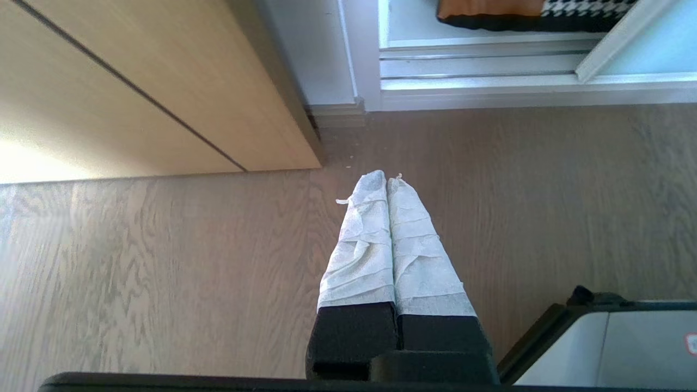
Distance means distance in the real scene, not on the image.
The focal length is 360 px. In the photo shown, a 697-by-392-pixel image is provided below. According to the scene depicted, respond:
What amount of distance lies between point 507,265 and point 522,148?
23.3 cm

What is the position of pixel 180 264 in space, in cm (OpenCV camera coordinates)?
(-33.5, 12.7, 70.0)

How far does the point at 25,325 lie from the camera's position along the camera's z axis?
69.9 centimetres

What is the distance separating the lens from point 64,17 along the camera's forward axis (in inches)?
11.56

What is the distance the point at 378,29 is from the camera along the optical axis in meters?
0.495

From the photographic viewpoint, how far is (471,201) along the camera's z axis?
682 mm

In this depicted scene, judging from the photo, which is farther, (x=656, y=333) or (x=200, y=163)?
(x=200, y=163)

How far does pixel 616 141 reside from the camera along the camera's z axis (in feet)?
2.239

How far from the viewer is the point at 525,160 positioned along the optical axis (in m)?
0.691

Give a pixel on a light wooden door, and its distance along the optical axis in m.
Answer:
[136,81], 0.389 m

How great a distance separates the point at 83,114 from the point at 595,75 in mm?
824

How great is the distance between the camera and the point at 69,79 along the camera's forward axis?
1.247 ft

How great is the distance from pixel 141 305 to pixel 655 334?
807mm

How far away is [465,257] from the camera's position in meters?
0.660

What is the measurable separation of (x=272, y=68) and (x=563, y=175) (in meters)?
0.583

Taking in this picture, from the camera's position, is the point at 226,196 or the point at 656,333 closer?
the point at 656,333

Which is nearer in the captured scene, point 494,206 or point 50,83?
point 50,83

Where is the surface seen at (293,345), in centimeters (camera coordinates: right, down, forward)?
(-10.1, 26.8, 65.1)
